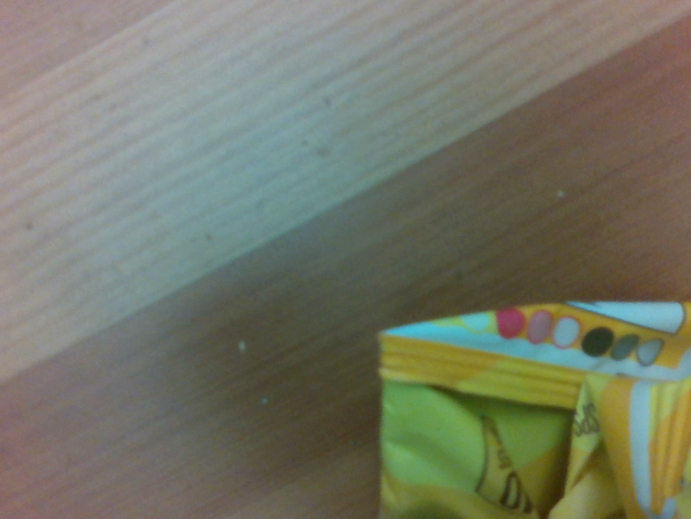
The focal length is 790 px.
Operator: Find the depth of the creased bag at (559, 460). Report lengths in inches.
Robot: 4.5in
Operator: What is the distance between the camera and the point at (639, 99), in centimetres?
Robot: 13.5cm
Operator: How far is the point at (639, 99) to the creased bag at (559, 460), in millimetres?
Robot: 63mm
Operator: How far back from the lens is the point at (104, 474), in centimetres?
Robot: 14.6cm
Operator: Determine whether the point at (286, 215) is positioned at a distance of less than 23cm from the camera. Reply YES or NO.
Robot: YES
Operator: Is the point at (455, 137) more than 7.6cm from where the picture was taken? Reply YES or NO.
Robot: YES
